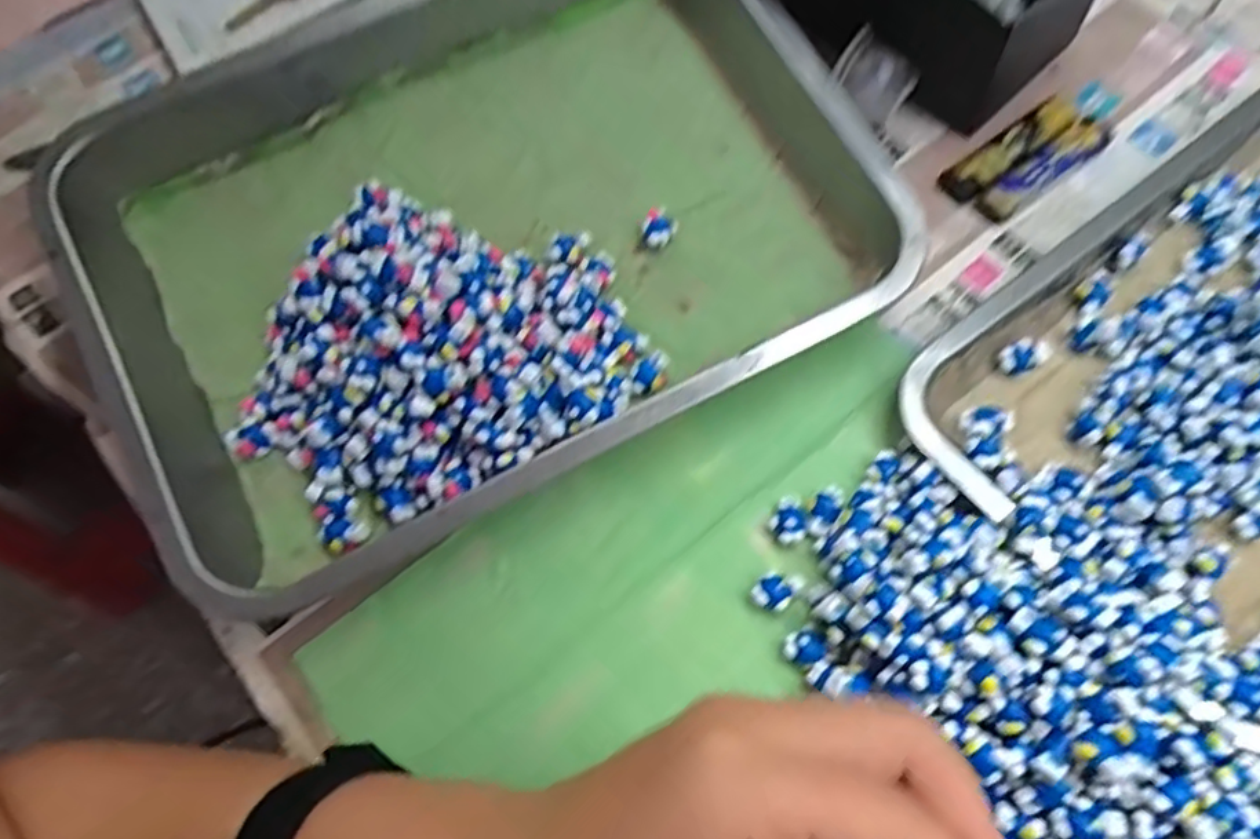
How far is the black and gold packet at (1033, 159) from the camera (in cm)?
39.9
